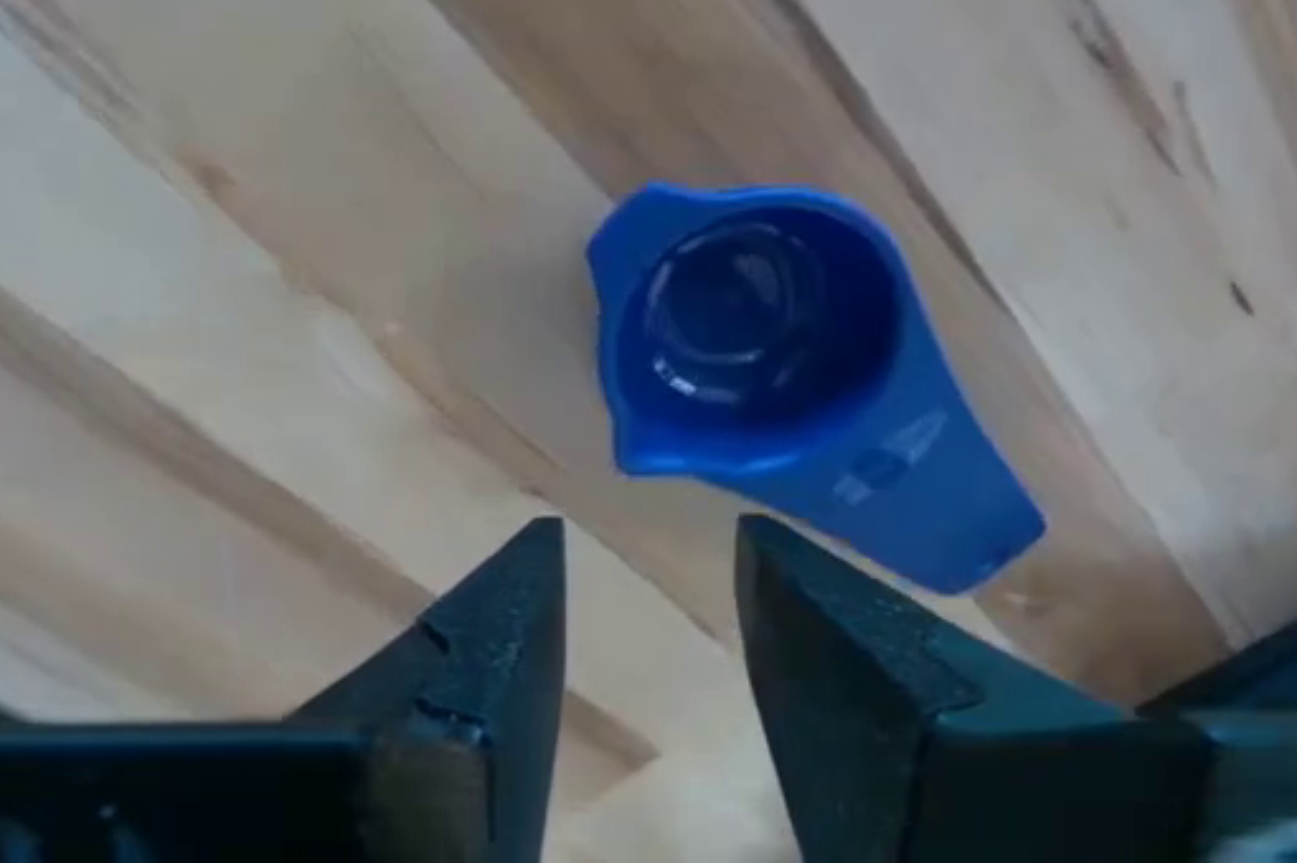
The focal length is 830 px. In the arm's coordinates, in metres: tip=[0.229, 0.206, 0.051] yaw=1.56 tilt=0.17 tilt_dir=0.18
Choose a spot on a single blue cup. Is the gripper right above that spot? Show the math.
Single blue cup: at (760, 343)
Going straight down, the gripper lands at: (635, 396)
Offset right in the image ≈ 0.026 m
Offset up in the image ≈ 0.001 m
Image right, in the arm's axes = (cos(yaw), sin(yaw)) = (cos(1.56), sin(1.56)) = (0.011, 1.000)
Image up, in the arm's axes = (-sin(yaw), cos(yaw)) = (-1.000, 0.011)
Move = offset right × image right + offset up × image up = 0.026 × (0.011, 1.000) + 0.001 × (-1.000, 0.011) = (-0.001, 0.026) m
Goal = tip + move = (0.229, 0.206) + (-0.001, 0.026) = (0.228, 0.232) m
Distance to move = √((-0.001)² + 0.026²) = 0.026 m
Lined up (within 0.02 m)? 0.026 ≥ 0.02, so no
